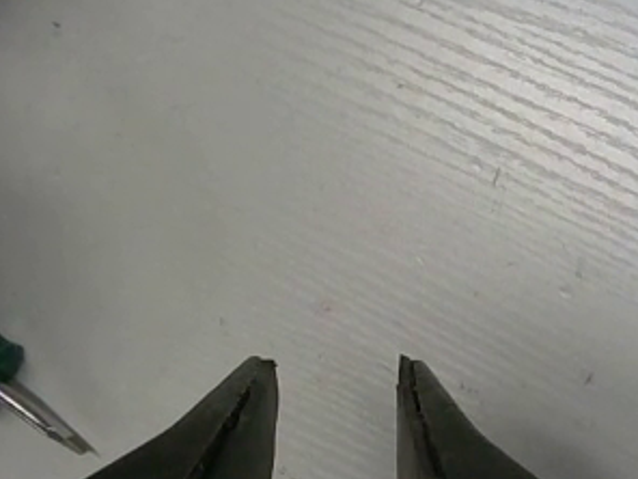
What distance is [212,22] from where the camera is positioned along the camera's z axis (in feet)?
0.87

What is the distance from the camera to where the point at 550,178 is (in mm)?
228

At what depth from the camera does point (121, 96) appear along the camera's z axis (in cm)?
27.4

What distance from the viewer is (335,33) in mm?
251

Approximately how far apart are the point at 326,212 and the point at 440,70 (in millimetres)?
52

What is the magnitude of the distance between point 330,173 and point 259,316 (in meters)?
0.05

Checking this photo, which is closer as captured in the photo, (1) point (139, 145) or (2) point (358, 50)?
(2) point (358, 50)

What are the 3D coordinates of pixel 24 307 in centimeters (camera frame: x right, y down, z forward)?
(-9.7, 2.3, 28.4)

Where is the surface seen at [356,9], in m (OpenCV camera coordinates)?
(0.011, -0.067, 0.249)

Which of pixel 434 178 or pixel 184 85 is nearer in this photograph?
pixel 434 178

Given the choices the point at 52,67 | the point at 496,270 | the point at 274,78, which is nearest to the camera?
the point at 496,270

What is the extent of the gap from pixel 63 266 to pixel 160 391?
0.05 meters

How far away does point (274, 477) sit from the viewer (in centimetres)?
25.2

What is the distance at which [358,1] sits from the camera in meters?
0.25

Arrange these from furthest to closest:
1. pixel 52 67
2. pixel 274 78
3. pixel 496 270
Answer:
pixel 52 67 → pixel 274 78 → pixel 496 270

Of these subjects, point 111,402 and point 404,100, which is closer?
point 404,100

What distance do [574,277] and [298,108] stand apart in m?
0.09

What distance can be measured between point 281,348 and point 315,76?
81 mm

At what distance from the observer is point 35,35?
0.29 m

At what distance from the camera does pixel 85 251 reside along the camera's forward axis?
0.909ft

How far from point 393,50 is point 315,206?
50 mm

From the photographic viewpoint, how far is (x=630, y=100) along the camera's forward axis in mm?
222

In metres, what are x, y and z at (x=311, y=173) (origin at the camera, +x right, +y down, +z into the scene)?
(-0.002, -0.019, 0.252)
